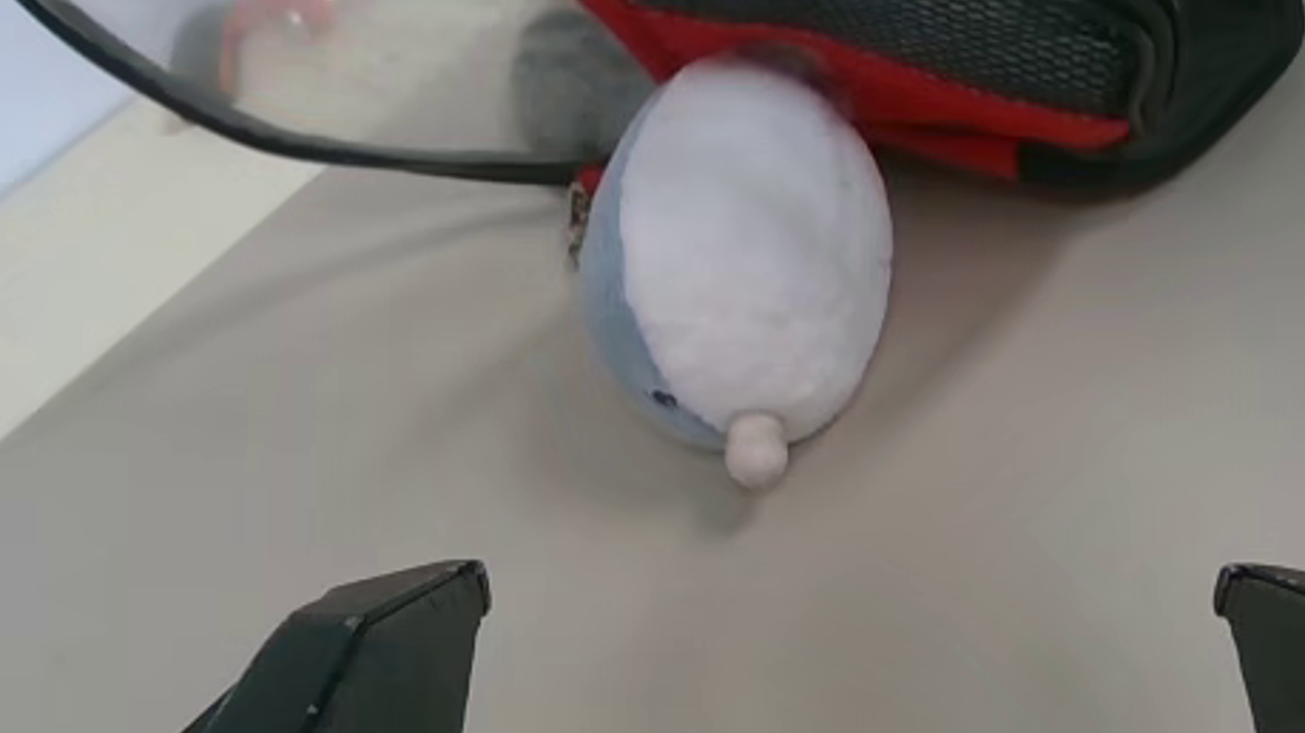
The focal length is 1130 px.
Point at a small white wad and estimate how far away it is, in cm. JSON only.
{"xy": [740, 259], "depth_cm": 22.2}
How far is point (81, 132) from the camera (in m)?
0.51
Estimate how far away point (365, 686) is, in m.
0.07
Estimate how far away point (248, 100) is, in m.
0.32
